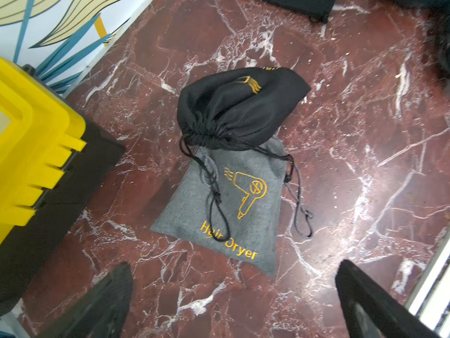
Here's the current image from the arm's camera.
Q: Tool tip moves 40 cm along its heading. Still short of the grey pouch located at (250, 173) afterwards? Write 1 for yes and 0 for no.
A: 0
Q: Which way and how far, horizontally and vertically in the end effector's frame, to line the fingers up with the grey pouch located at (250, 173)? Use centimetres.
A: right: 2.3; down: 7.2
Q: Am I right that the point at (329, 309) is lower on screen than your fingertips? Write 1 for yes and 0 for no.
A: 1
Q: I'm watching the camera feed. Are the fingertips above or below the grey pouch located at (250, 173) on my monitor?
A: below
